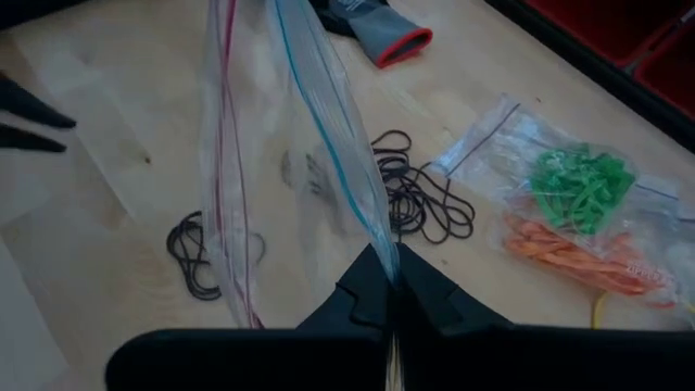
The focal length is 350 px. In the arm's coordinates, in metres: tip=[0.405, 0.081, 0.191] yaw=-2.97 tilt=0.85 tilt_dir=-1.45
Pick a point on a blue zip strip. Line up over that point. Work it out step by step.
Blue zip strip: at (374, 241)
Where the gripper would land: (350, 334)
Gap right in the picture ≈ -0.004 m
Gap up in the picture ≈ 0.001 m
Picture right, in the arm's axes = (cos(yaw), sin(yaw)) = (cos(-2.97), sin(-2.97)) = (-0.985, -0.171)
Picture up, in the arm's axes = (-sin(yaw), cos(yaw)) = (0.171, -0.985)
Move = gap right × picture right + gap up × picture up = -0.004 × (-0.985, -0.171) + 0.001 × (0.171, -0.985) = (0.004, 0.000) m
New position = tip + move = (0.405, 0.081) + (0.004, 0.000) = (0.409, 0.081) m
Length of the move = √(0.004² + 0.000²) = 0.004 m
Lined up to begin with (within 0.02 m)? 0.004 < 0.02, so yes
